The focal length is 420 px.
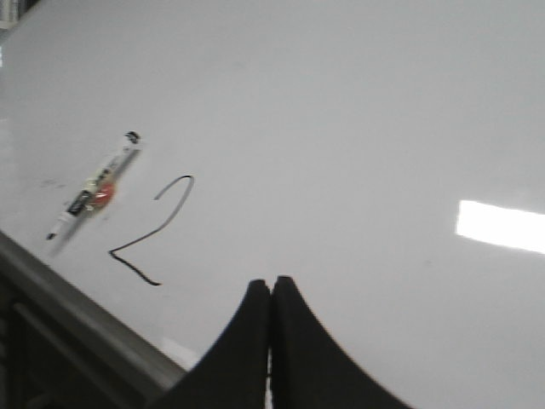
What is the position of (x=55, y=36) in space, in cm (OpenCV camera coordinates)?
(-38.4, -27.8, 73.4)

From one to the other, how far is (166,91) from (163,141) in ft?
0.288

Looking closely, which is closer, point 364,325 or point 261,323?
point 261,323

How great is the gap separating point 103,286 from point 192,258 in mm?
93

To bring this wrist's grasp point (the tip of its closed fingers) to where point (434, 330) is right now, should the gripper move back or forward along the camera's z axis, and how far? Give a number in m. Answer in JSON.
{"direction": "forward", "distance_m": 0.154}

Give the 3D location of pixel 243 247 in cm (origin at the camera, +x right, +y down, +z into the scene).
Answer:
(-2.7, 4.5, 35.7)

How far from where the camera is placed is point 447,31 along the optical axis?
1.336 feet

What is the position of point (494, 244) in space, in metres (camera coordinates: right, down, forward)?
(0.149, 0.033, 0.287)

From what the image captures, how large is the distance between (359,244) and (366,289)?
0.117 ft

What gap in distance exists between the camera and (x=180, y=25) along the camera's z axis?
60.2 centimetres

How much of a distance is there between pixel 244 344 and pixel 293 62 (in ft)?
1.403

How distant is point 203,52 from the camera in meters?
0.544

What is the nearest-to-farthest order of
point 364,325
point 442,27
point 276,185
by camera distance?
point 364,325 < point 276,185 < point 442,27

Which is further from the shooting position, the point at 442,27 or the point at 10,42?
the point at 10,42

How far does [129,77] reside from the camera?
1.882ft

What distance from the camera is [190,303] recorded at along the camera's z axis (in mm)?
346

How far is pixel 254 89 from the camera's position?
18.45 inches

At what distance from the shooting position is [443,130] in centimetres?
34.9

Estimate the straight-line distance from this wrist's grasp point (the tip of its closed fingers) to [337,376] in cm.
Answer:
4.9

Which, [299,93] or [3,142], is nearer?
[299,93]

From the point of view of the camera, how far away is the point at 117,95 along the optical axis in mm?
561

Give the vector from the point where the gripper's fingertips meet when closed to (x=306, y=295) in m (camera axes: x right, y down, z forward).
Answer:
(0.023, 0.043, 0.196)

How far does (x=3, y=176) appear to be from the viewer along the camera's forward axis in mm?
553

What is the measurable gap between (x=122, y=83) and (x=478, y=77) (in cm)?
44.1

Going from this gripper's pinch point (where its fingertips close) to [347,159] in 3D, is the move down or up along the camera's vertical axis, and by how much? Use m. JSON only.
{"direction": "up", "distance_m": 0.063}

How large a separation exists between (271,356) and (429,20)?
420 millimetres

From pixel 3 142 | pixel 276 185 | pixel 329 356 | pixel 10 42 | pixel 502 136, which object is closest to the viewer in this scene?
pixel 329 356
